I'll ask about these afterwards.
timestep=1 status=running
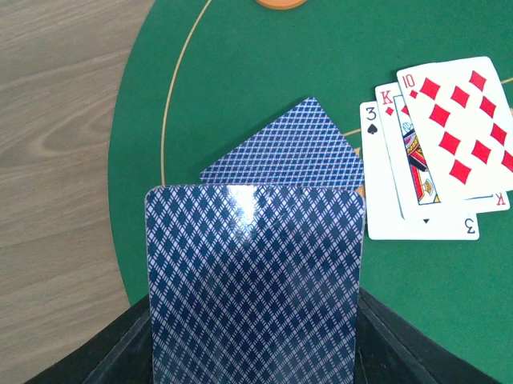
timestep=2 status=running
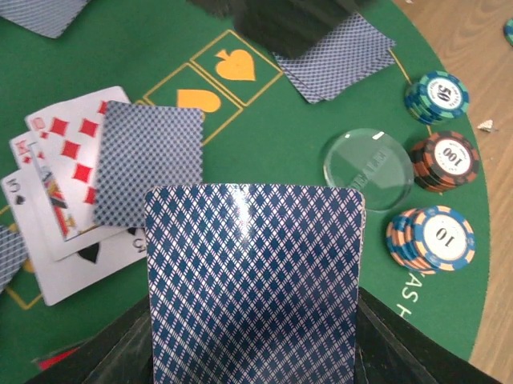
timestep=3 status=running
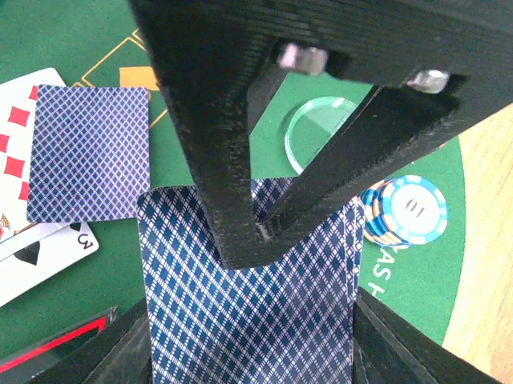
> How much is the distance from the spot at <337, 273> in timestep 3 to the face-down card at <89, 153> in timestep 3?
16.0 centimetres
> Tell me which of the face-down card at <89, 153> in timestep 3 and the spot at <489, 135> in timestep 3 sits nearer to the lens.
the face-down card at <89, 153> in timestep 3
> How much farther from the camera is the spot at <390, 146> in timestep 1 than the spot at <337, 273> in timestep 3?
10.6 centimetres
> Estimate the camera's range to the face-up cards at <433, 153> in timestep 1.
17.9 centimetres
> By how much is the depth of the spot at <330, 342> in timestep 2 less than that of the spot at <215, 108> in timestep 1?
12.4 centimetres
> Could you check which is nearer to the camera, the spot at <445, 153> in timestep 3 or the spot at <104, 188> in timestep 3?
the spot at <104, 188> in timestep 3
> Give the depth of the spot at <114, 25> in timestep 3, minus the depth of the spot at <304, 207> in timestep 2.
13.0 centimetres
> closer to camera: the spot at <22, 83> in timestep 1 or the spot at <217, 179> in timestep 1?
the spot at <217, 179> in timestep 1
